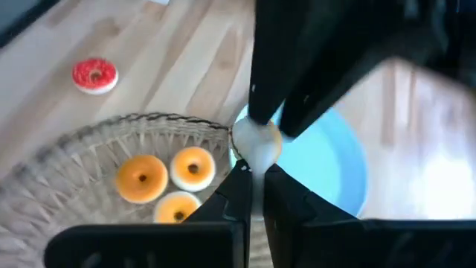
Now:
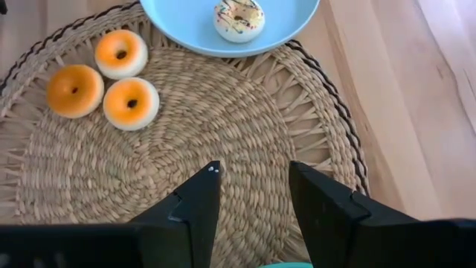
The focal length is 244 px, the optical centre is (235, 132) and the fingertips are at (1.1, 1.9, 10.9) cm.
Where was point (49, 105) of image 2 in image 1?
[115, 180]
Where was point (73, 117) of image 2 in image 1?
[129, 200]
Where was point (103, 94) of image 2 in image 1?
[161, 192]
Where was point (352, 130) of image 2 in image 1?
out of view
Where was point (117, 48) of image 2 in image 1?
[192, 162]
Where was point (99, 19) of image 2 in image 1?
[190, 124]
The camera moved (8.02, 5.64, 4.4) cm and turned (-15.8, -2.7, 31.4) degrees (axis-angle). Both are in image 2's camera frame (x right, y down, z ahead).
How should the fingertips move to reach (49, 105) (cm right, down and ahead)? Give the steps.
Same point in image 1: (115, 180)
Lens distortion: small
Without the rotation = (115, 180) rotated by (15.8, 2.7, -31.4) degrees = (156, 164)
Parallax in x = 156 - 49 = 107 px
Pixels from centre = 156 - 235 = -79 px
Depth = (focal length * move right - pixels from centre * move ahead) / parallax = (244 * 8.02 - (-79) * 4.4) / 107 = (1956.88 - (-347.6)) / 107 = 2304.48 / 107 = 21.5 cm
Right of the camera ~ -16.6 cm
Down from the camera ~ -2.4 cm
From the fingertips = (right, down, depth) - fingertips = (-16.6, -2.4, 21.5) - (1.1, 1.9, 10.9) = (-17.7, -4.3, 10.6) cm
Between the fingers? no
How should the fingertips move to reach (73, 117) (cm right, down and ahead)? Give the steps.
Same point in image 1: (129, 200)
Lens distortion: small
Without the rotation = (129, 200) rotated by (15.8, 2.7, -31.4) degrees = (178, 172)
Parallax in x = 178 - 73 = 105 px
Pixels from centre = 178 - 235 = -57 px
Depth = (focal length * move right - pixels from centre * move ahead) / parallax = (244 * 8.02 - (-57) * 4.4) / 105 = (1956.88 - (-250.8)) / 105 = 2207.68 / 105 = 21.0 cm
Right of the camera ~ -14.2 cm
Down from the camera ~ -1.3 cm
From the fingertips = (right, down, depth) - fingertips = (-14.2, -1.3, 21.0) - (1.1, 1.9, 10.9) = (-15.3, -3.2, 10.1) cm
Between the fingers? no
